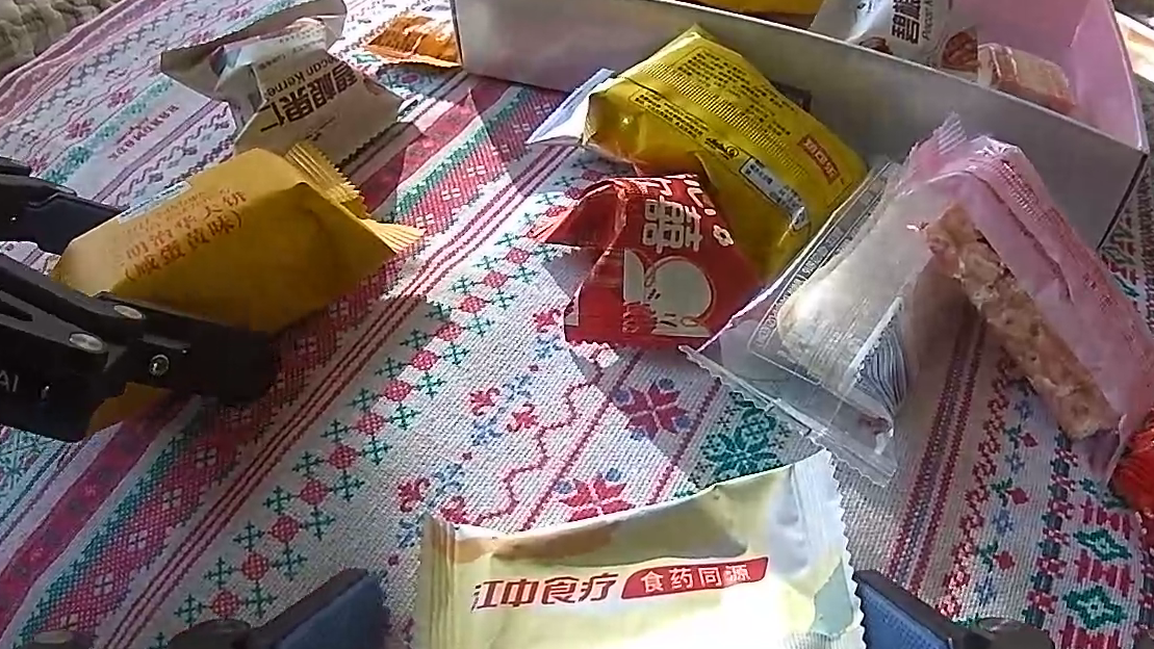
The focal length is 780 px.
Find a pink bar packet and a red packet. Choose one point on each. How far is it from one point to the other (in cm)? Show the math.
Pink bar packet: at (1034, 271), depth ≈ 15.9 cm
Red packet: at (655, 266), depth ≈ 17.9 cm
Offset across the image ≈ 8.8 cm
Depth offset = 17.9 - 15.9 = 2.0 cm
Distance = √(offset across the image² + depth offset²) = √(8.8² + 2.0²) = 9.0 cm
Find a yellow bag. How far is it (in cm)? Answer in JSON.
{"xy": [733, 136], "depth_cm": 19.4}
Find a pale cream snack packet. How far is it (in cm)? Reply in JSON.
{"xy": [639, 635], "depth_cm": 12.8}
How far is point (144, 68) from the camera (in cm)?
31.8
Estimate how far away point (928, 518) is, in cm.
16.5
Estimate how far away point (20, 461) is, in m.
0.18
